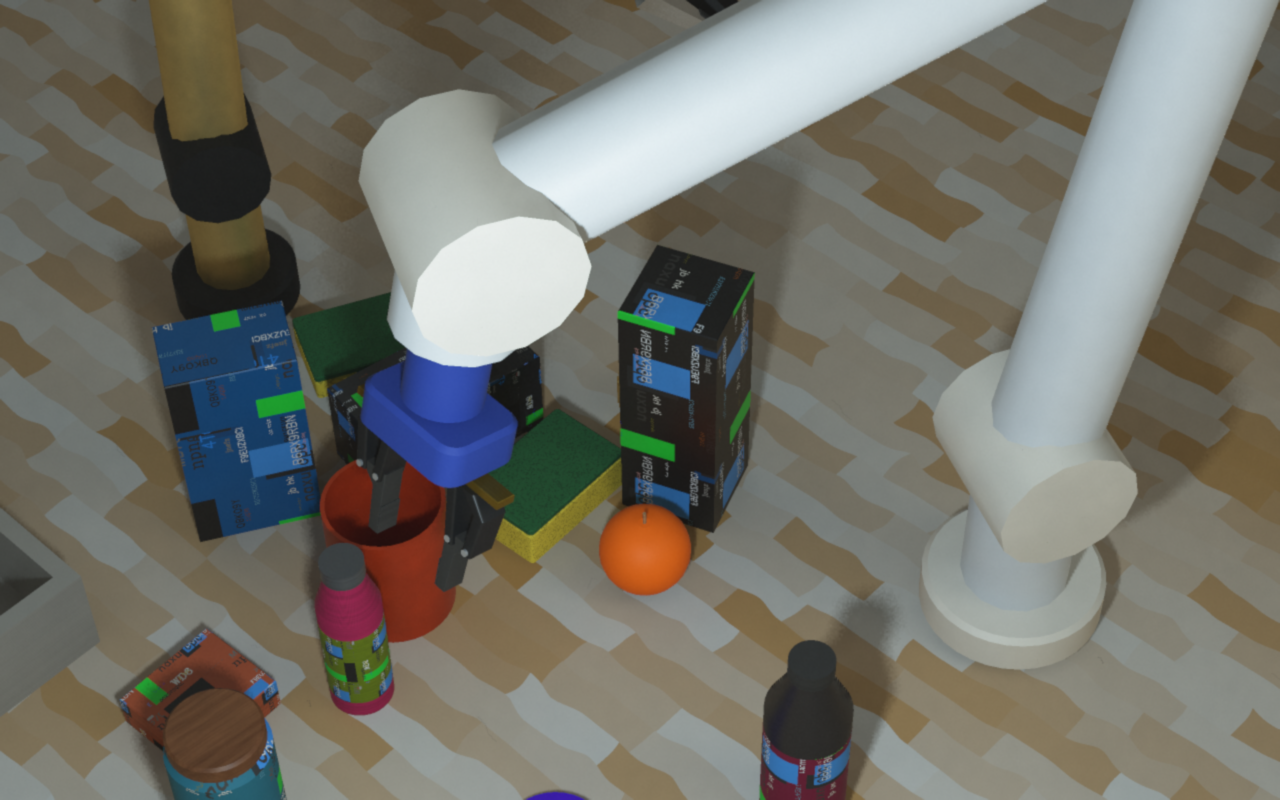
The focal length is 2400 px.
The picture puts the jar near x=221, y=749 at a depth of 1.48 meters.
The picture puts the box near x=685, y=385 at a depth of 1.65 meters.
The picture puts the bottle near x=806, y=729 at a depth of 1.49 meters.
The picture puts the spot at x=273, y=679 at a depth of 1.64 meters.
